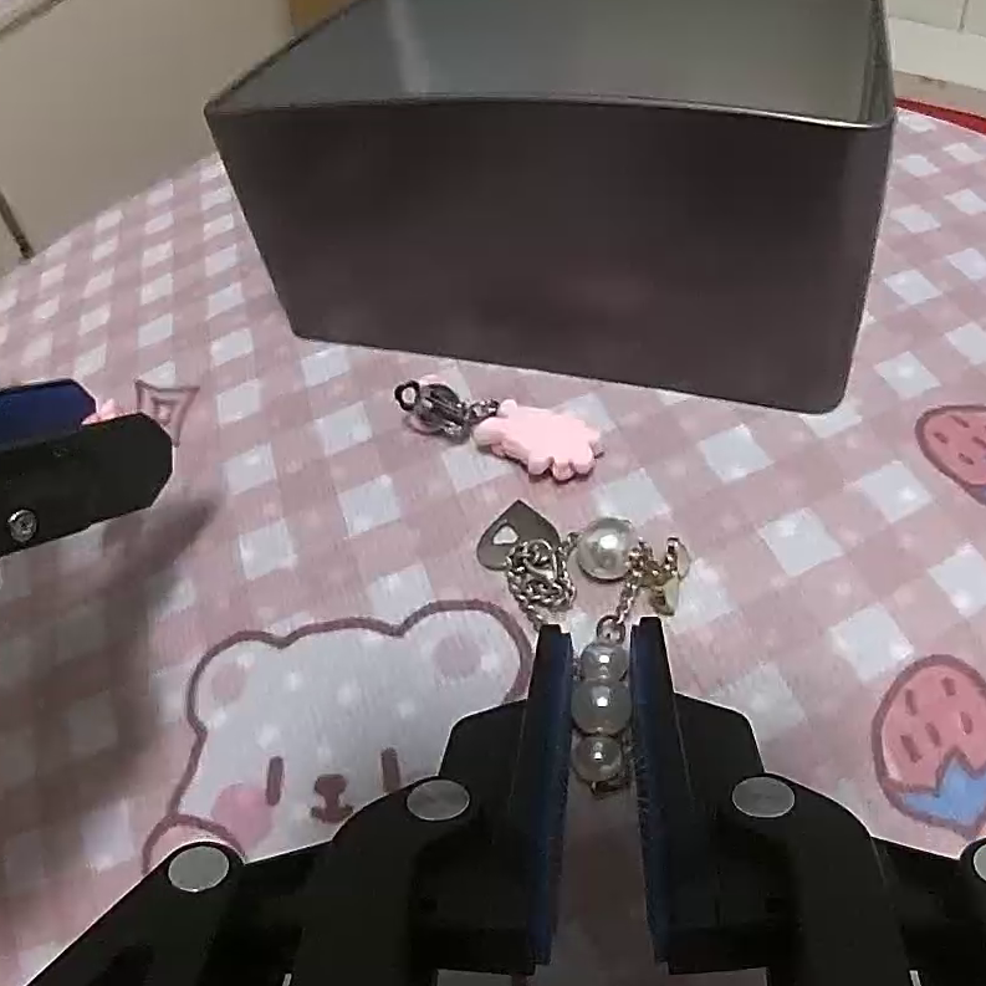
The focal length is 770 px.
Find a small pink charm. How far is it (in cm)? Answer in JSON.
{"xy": [548, 442], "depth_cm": 15.4}
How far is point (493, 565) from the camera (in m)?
0.144
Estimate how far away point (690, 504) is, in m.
0.150
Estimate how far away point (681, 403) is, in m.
0.167
